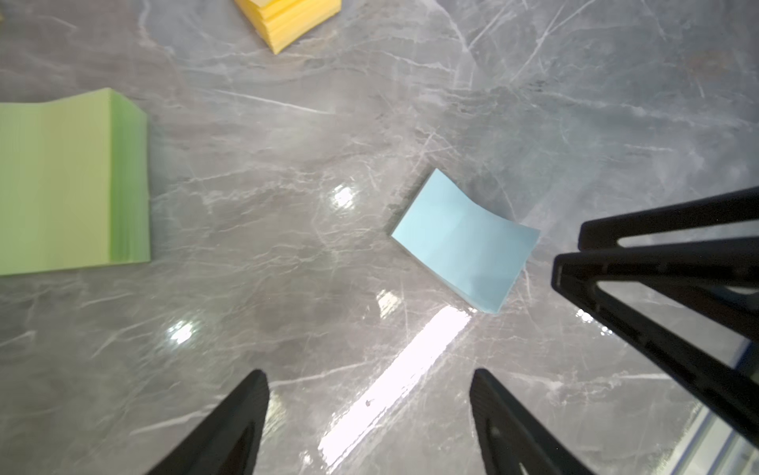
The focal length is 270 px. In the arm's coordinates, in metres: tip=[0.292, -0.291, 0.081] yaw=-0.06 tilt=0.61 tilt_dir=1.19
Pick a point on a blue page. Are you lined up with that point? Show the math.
Blue page: at (475, 248)
Spot straight below the gripper: (347, 334)
Gap right in the image ≈ 0.082 m
Gap up in the image ≈ 0.049 m
Image right, in the arm's axes = (cos(yaw), sin(yaw)) = (cos(-0.06), sin(-0.06)) = (0.998, -0.060)
Image up, in the arm's axes = (-sin(yaw), cos(yaw)) = (0.060, 0.998)
Move = gap right · image right + gap up · image up = 0.082 · (0.998, -0.060) + 0.049 · (0.060, 0.998) = (0.085, 0.044) m
New position = tip + move = (0.292, -0.291) + (0.085, 0.044) = (0.377, -0.247) m
Length of the move = √(0.085² + 0.044²) = 0.096 m
Lined up (within 0.02 m)? 0.096 ≥ 0.02, so no
